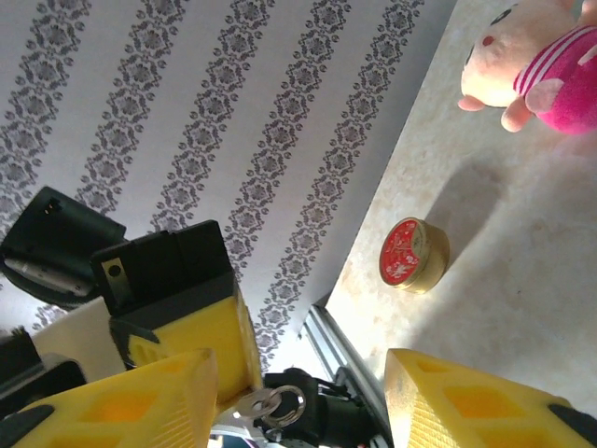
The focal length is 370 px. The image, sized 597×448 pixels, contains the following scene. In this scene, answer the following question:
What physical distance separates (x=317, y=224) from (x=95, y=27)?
0.527 metres

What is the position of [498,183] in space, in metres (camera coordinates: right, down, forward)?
(0.236, -0.053, 0.430)

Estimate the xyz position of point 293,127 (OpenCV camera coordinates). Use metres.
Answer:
(-0.011, -0.197, 0.719)

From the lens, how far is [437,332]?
440mm

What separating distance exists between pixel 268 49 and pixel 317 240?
38.3cm

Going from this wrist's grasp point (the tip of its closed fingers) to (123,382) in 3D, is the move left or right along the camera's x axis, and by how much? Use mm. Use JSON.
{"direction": "left", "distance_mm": 35}

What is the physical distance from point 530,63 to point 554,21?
4.6 centimetres

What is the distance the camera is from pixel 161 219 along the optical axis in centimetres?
69.7

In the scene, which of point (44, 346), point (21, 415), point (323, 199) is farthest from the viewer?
point (323, 199)

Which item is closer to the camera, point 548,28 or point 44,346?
point 44,346

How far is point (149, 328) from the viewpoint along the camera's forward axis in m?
0.146

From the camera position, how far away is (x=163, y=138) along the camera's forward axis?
668mm

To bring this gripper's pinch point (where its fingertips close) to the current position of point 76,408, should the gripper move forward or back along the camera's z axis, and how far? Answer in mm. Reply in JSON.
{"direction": "back", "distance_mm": 30}

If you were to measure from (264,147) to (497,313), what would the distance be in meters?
0.500

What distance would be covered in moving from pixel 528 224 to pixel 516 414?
14.62 inches

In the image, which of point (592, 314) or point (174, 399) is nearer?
point (174, 399)

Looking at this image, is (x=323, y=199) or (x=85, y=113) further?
(x=323, y=199)

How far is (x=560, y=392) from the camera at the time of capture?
0.293 meters

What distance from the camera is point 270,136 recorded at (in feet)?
2.338

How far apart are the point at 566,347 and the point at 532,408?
307 mm

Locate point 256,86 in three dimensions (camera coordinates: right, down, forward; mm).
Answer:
(-80, -265, 686)

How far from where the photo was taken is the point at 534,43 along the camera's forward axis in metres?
0.348

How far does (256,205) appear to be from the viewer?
735mm

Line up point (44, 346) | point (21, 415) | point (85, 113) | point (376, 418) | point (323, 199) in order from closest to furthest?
point (21, 415) → point (44, 346) → point (376, 418) → point (85, 113) → point (323, 199)

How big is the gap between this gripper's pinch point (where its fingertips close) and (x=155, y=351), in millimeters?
83

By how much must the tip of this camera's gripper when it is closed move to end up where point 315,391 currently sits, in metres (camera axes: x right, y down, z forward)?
(0.021, 0.173, 0.372)

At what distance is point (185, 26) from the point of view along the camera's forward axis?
636 millimetres
